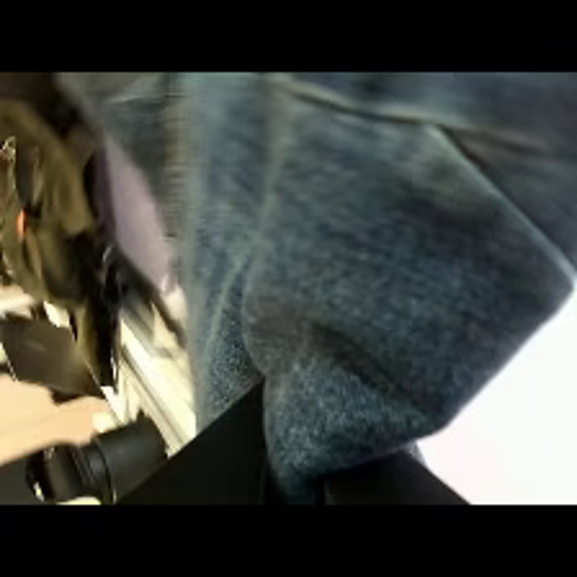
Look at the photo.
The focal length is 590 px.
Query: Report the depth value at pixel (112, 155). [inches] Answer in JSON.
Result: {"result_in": 28.2}
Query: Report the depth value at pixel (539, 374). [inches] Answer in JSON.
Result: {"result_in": 11.2}
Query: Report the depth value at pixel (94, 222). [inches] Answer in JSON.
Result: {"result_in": 29.9}
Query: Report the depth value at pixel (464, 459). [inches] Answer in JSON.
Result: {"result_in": 13.5}
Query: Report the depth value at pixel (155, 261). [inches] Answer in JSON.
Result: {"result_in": 27.3}
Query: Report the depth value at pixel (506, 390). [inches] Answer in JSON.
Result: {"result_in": 12.0}
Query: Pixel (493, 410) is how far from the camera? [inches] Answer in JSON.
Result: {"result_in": 12.4}
